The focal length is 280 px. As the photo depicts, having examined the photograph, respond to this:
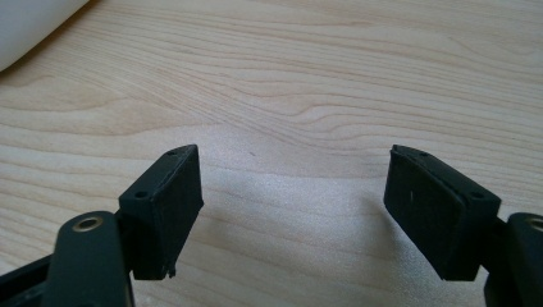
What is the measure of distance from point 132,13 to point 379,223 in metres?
0.198

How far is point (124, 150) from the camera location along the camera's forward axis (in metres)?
0.131

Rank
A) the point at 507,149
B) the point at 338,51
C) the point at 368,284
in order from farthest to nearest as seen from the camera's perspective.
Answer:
the point at 338,51 > the point at 507,149 > the point at 368,284

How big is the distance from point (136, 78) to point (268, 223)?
0.364 feet

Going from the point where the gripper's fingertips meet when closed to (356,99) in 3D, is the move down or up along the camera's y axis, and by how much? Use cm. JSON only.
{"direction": "up", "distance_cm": 3.3}

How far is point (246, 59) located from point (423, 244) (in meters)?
0.125

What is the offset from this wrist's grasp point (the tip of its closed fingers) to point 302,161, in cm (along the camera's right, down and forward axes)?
(0.5, -0.3, 1.0)

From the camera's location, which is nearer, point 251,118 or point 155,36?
point 251,118

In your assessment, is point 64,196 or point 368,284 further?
point 64,196

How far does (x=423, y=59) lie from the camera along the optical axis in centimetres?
15.0

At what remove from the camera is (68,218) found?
0.115 meters

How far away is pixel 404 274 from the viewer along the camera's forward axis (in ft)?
0.320

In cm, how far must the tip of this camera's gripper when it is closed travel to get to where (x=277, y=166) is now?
1.1

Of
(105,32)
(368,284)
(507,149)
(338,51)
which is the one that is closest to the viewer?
(368,284)

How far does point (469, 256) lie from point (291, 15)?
15.9 centimetres

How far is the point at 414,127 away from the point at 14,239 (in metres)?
0.177

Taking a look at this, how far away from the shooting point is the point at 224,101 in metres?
0.142

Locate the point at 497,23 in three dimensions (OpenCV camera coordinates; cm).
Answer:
(13.2, -7.5, 16.1)

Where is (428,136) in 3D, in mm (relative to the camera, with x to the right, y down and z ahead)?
(71, -8, 125)

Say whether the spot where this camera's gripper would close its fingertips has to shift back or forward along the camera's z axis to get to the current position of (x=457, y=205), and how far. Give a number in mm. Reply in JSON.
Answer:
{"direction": "back", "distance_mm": 47}

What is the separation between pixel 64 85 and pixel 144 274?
5.42 inches

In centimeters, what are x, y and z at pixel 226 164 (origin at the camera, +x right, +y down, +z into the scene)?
(-2.0, 0.5, 12.4)

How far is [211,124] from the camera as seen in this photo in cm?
13.5

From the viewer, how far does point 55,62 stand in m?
0.166

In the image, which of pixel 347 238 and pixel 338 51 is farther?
pixel 338 51

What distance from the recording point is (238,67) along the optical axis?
15.4 cm

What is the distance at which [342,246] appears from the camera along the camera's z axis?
0.104m
